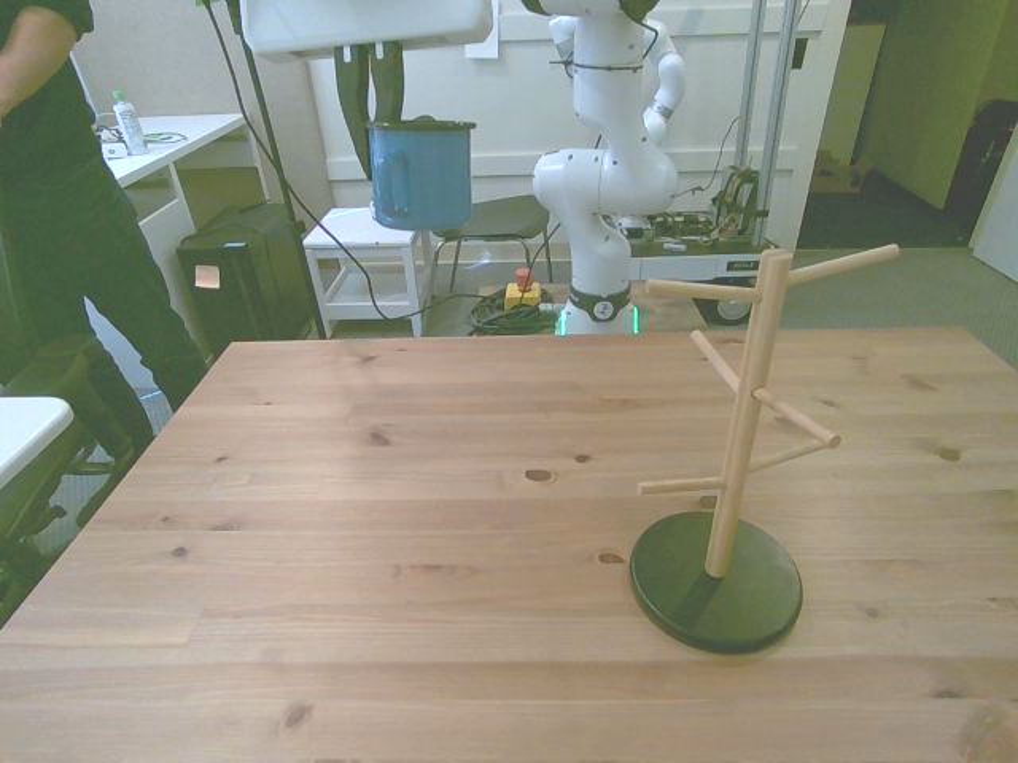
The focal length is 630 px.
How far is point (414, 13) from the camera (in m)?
0.467
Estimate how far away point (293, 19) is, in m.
0.489
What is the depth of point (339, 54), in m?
0.493
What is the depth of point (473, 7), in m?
0.456
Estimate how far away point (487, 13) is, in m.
0.470
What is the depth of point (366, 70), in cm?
49.1
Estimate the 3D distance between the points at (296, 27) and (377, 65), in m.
0.071
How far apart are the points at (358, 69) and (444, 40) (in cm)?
7.1
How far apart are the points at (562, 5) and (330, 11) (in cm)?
50.6
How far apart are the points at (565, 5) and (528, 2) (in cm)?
5.8
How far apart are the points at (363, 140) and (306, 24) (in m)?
0.095
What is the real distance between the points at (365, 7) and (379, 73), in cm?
4.6
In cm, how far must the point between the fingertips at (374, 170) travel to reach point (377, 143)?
2.4
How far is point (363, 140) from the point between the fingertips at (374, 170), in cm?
2.5
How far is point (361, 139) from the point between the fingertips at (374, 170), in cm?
2.6
